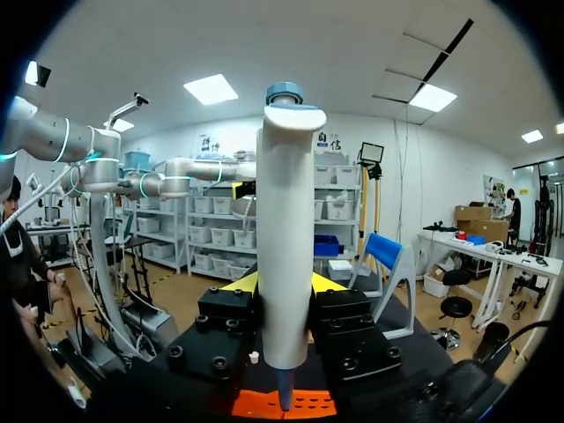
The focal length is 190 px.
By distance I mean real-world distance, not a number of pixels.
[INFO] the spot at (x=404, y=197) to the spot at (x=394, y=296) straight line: 243.9 centimetres.
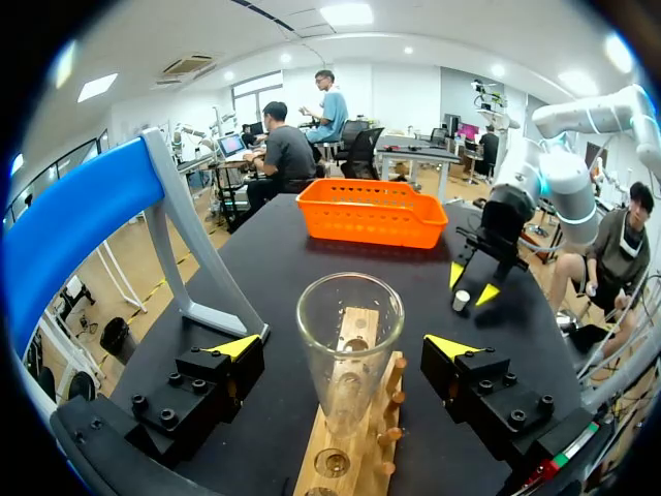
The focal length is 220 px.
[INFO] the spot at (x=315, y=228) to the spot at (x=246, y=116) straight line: 638.0 centimetres.
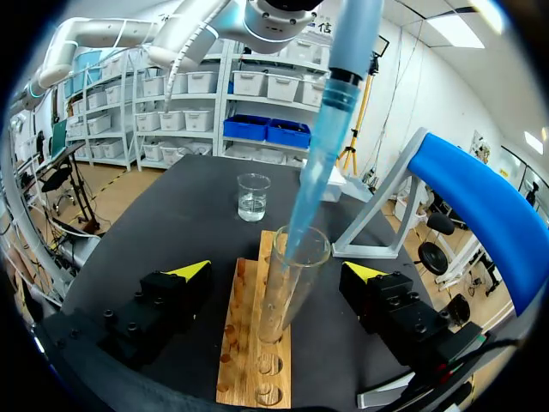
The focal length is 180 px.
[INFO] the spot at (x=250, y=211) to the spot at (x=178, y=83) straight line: 186.7 centimetres.
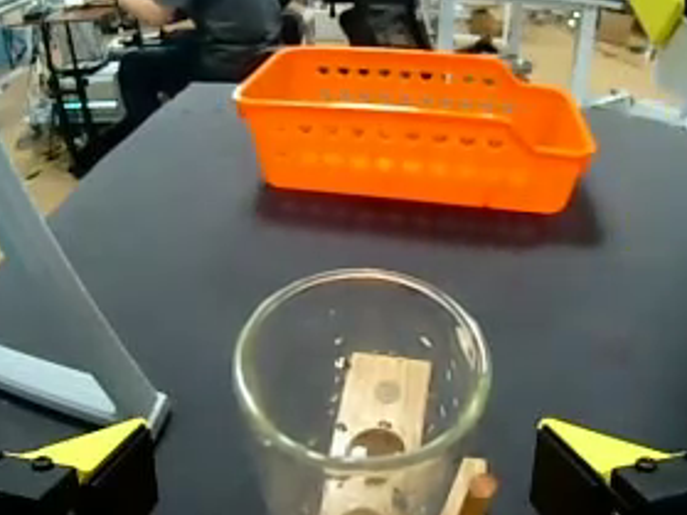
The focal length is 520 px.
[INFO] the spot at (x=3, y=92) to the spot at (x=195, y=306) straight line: 396.2 centimetres.
